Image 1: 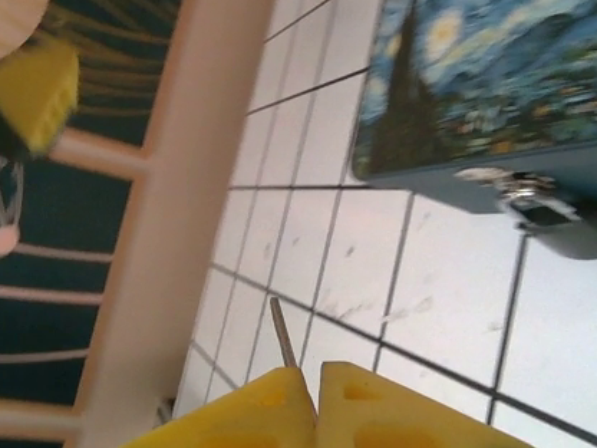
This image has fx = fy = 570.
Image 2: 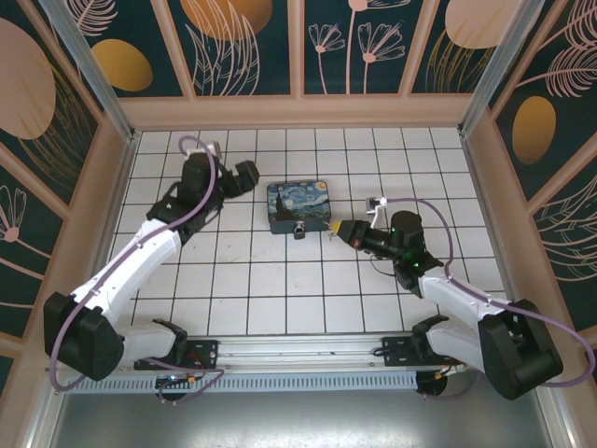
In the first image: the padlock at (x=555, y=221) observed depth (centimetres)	21.9
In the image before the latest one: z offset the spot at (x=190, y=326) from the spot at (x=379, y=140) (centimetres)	53.4
